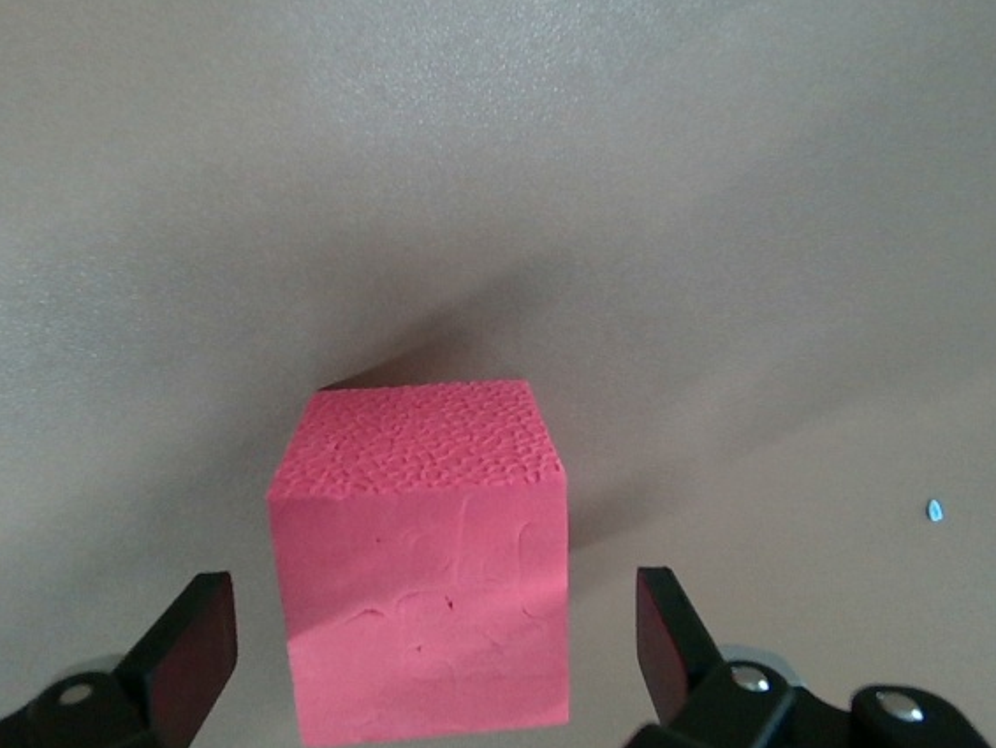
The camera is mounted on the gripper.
[request] pointing at the red block @ x=423, y=578: required horizontal and vertical move
[reply] left 1mm; up 12mm
[request] Please tell me the depth of the red block @ x=423, y=578 as seen from the camera.
[reply] about 140mm
